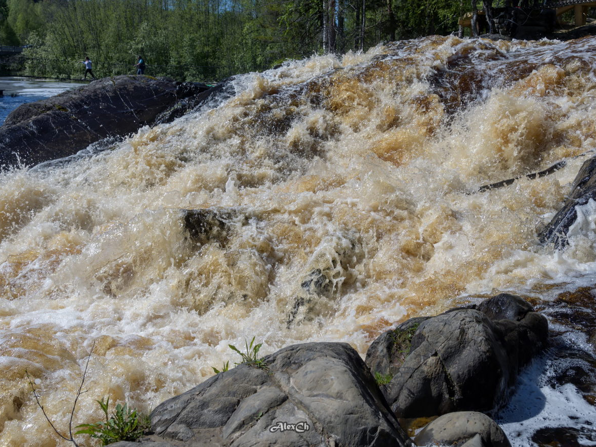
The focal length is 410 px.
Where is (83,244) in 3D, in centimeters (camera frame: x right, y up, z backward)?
(-291, -29, -565)

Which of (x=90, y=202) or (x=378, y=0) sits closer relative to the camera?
(x=90, y=202)

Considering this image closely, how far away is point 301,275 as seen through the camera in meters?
4.67

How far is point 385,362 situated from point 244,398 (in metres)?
1.09

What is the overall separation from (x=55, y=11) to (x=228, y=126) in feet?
143

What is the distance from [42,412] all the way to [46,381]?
361mm

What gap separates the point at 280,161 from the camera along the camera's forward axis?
7.43m

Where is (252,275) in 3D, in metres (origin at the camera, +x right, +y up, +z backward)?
(-0.51, -0.58, -4.65)

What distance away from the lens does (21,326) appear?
400cm

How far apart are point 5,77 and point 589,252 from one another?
139 ft

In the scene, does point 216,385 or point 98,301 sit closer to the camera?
point 216,385

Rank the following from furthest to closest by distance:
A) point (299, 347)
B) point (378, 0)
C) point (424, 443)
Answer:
point (378, 0) > point (299, 347) > point (424, 443)

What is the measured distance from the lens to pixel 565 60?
757cm

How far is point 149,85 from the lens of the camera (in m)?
10.2

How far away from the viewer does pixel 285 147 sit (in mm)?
7690

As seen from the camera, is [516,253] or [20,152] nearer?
[516,253]

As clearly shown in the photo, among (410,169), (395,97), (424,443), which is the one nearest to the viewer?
(424,443)

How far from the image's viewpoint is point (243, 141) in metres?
7.92

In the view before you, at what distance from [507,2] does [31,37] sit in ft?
132

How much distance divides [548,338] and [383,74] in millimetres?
6687

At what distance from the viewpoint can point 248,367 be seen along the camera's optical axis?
2319 mm

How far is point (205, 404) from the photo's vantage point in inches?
84.3

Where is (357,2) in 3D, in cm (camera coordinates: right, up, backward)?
(277, 1023, -1908)
